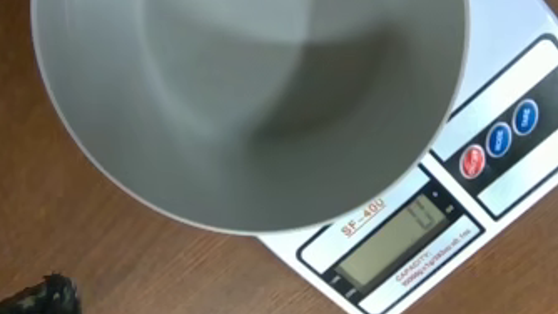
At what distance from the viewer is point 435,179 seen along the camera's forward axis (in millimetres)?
228

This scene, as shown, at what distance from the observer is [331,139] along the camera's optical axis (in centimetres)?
19.5

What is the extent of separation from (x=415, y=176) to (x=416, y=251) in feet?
0.124

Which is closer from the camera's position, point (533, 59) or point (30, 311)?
point (30, 311)

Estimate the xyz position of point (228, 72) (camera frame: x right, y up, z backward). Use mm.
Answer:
(-18, 31, -198)

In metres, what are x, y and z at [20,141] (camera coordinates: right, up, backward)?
(-0.115, 0.008, -0.259)

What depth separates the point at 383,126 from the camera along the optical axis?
180 millimetres

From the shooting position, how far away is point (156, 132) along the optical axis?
19.1 centimetres

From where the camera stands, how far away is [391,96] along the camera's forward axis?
18.3 centimetres

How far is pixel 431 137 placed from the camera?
15.3 centimetres

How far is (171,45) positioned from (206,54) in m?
0.012

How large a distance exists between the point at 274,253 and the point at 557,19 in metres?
0.165

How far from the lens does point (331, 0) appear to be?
0.614 ft

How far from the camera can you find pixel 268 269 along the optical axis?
0.271 metres

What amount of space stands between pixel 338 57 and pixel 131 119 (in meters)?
0.074

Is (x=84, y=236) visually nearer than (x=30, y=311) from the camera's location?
No

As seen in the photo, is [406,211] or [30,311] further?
[406,211]
